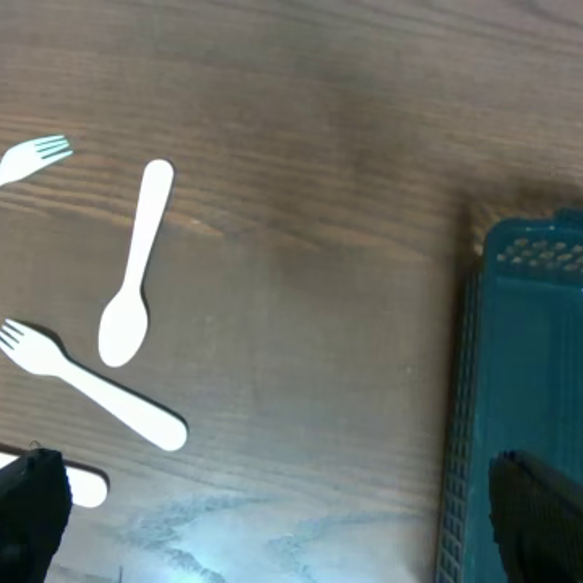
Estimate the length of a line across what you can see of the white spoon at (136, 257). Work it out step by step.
Physical size ≈ 16.2 cm
Opposite edges: (115, 367), (156, 160)
Apparent size = √((156 - 115)² + (367 - 160)²) = 211 px
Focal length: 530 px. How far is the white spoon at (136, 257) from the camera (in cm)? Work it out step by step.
Distance = focal length · physical size / apparent size = 530 · 16.2 / 211 = 40.7 cm
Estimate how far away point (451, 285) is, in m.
0.396
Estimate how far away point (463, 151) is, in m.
0.416
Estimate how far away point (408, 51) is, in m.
0.433
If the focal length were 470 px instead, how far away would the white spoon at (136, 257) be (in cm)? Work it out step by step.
Distance = focal length · physical size / apparent size = 470 · 16.2 / 211 = 36.1 cm
